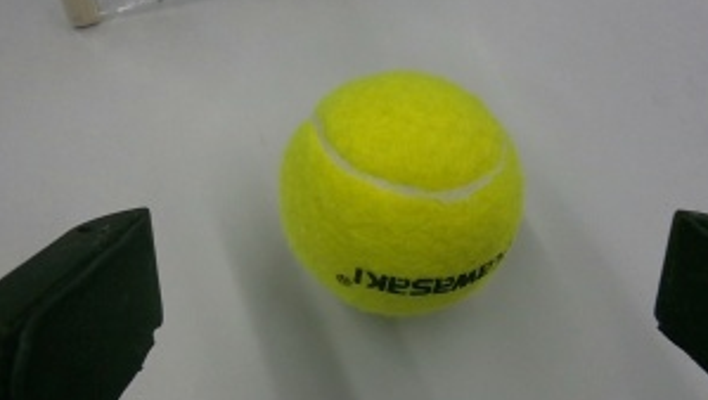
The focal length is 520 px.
[request] How much depth separates the point at [380, 133] from the point at [683, 379]?
A: 2.1 cm
B: 1.0 cm
C: 0.5 cm
D: 4.2 cm
[reply] D
[request] Depth reading at the point at [280, 353]?
A: 52.9 cm
B: 28.6 cm
C: 15.5 cm
D: 8.4 cm
[reply] C
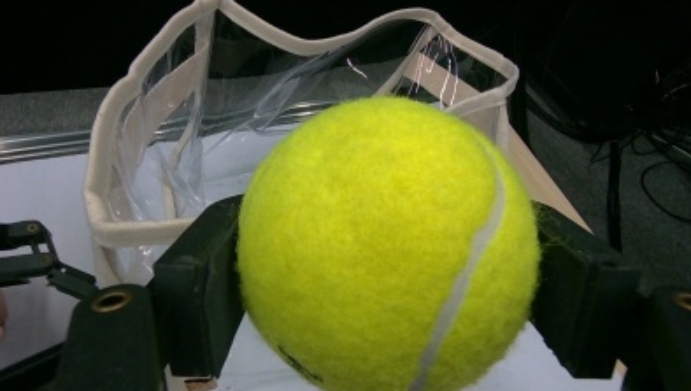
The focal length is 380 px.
[request] Depth reading at the point at [690, 9]?
A: 108.9 cm
B: 56.2 cm
[reply] A
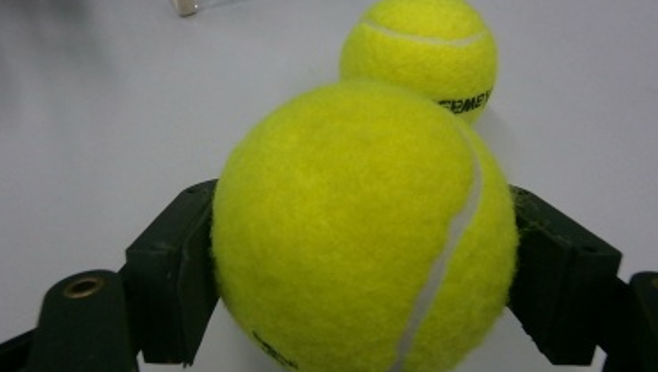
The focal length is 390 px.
[request] Depth reading at the point at [208, 0]?
A: 50.1 cm
B: 11.3 cm
C: 5.4 cm
D: 23.8 cm
[reply] D
